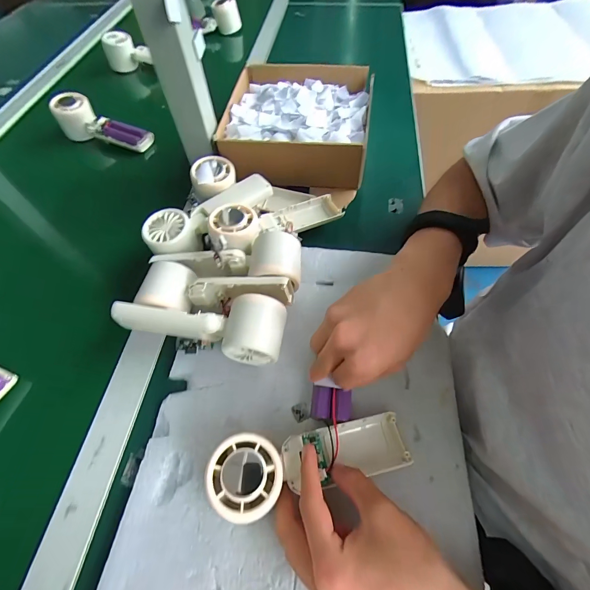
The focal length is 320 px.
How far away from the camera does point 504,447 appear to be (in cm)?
25.6

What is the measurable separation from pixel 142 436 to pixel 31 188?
1.983 ft

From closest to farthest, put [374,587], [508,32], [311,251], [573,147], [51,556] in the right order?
[374,587] < [573,147] < [51,556] < [311,251] < [508,32]

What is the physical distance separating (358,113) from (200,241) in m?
0.293

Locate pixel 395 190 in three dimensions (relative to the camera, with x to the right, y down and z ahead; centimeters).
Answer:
(14.8, -15.5, 47.2)

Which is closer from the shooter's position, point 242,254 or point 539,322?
point 539,322

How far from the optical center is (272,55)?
0.967 m

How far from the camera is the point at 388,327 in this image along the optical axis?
0.233 m

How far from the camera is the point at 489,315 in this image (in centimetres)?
32.1

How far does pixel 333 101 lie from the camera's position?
488mm

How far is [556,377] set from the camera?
22.1 cm

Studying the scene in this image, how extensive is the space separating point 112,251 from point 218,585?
752 mm

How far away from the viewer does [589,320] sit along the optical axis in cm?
20.4

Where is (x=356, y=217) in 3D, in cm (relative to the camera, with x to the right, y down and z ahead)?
(8.5, -10.8, 44.1)

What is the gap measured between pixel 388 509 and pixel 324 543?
0.048 m

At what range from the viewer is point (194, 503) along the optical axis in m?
0.275

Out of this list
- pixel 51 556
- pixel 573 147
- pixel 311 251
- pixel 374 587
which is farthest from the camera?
pixel 311 251

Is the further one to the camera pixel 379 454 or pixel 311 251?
pixel 311 251

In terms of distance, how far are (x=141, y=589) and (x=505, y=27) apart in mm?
1359

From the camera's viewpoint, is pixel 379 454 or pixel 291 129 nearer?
pixel 379 454

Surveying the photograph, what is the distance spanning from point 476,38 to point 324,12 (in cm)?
44.1

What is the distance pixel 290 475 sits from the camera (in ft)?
0.848

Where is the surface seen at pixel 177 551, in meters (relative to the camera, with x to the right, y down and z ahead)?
(-0.091, 0.199, 0.258)
